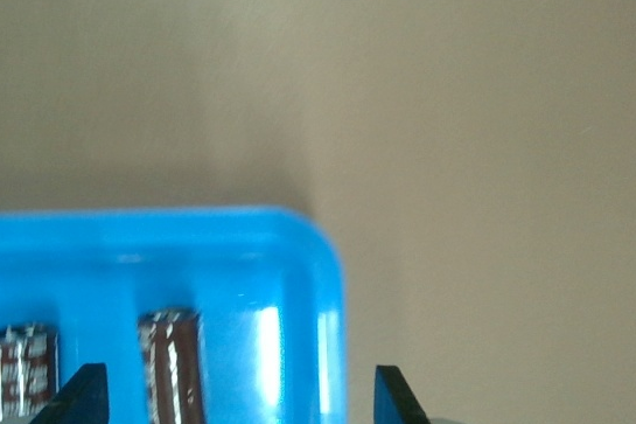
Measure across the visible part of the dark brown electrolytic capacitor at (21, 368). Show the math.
True size ~ 3.9 cm
Edges: (20, 326), (23, 417)
Apparent size = sqrt((23 - 20)**2 + (417 - 326)**2) = 91 px
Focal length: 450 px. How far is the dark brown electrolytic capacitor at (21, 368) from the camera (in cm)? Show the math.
Depth = focal length * true size / apparent size = 450 * 3.9 / 91 = 19.3 cm
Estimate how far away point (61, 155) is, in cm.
21.9
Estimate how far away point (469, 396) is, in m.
0.25
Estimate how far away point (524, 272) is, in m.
0.25
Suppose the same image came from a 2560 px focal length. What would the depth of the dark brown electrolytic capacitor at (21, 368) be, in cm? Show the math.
Depth = focal length * true size / apparent size = 2560 * 3.9 / 91 = 109.7 cm
